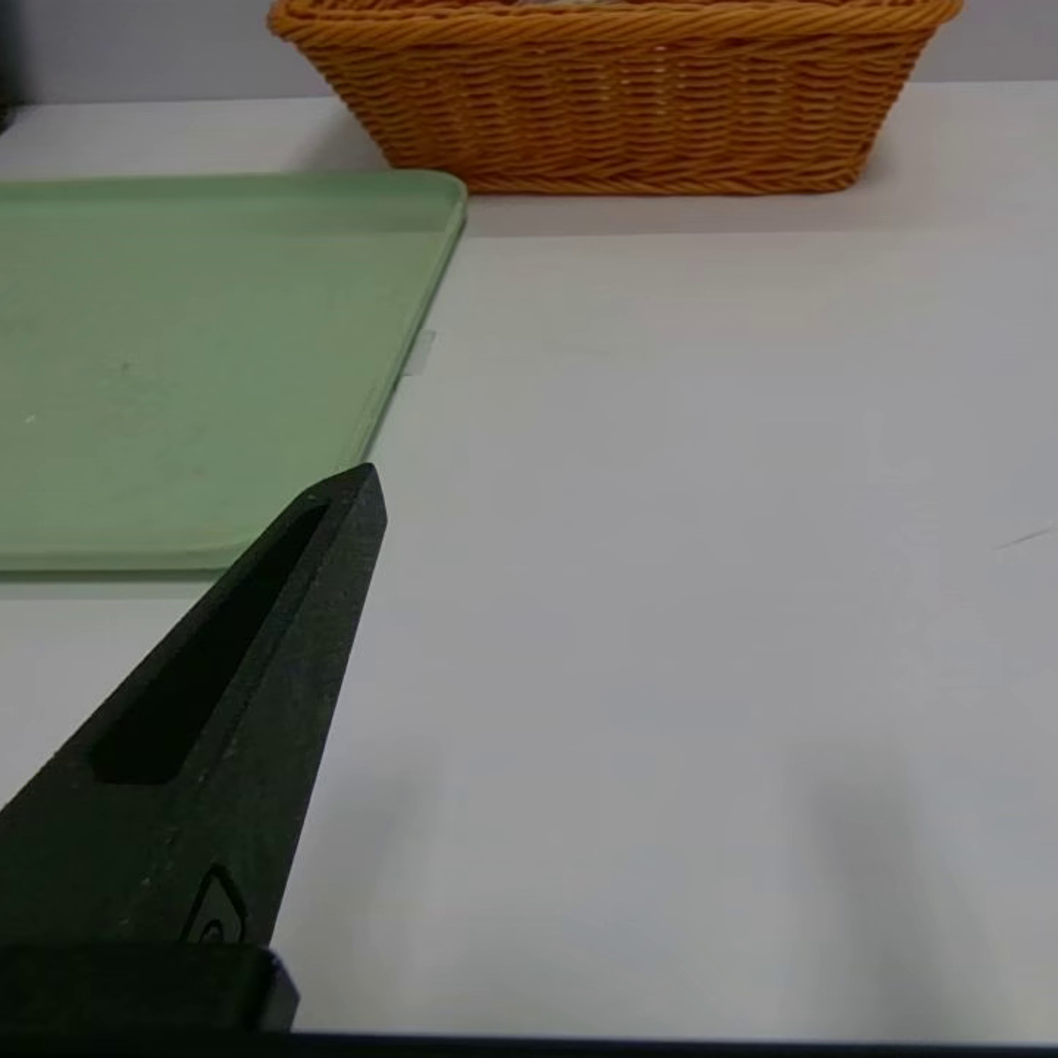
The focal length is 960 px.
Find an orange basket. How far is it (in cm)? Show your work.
Location: (569, 97)
Opposite edges: (341, 96), (895, 96)
Apparent size = 895 - 341 = 554 px
Actual size ≈ 24.3 cm
Distance from the camera = focal length · actual size / apparent size = 960 · 24.3 / 554 = 42.1 cm
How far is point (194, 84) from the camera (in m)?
0.599
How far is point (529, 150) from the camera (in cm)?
44.4
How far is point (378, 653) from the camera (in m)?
0.249
